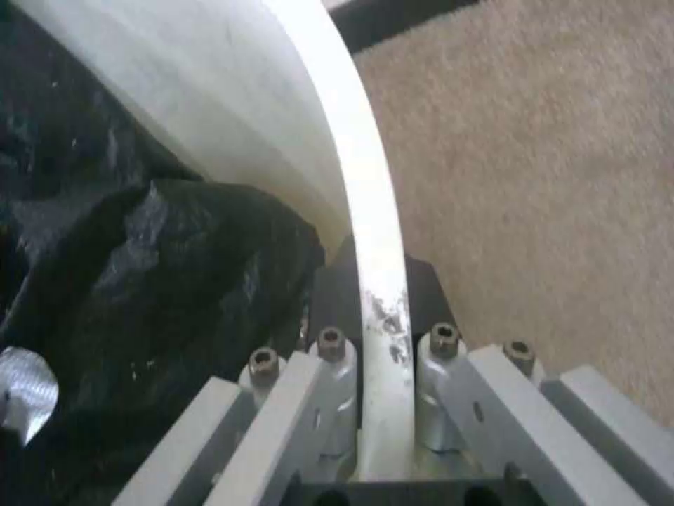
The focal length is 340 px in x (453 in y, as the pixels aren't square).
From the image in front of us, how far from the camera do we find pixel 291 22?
124mm
